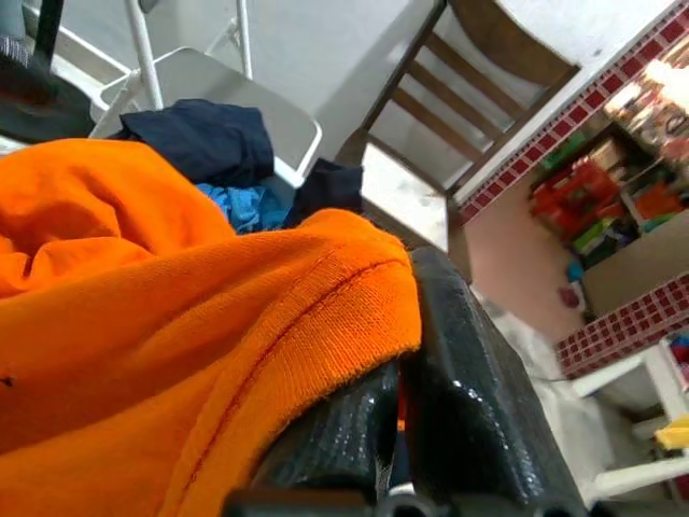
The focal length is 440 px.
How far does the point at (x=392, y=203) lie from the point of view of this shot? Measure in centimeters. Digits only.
104.8
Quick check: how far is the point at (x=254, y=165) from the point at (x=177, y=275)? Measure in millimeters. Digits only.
396
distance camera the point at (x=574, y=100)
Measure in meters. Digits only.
1.170
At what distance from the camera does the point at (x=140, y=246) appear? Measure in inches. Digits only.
12.0
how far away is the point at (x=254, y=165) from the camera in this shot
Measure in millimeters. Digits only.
466
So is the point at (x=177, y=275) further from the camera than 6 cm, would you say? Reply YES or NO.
YES
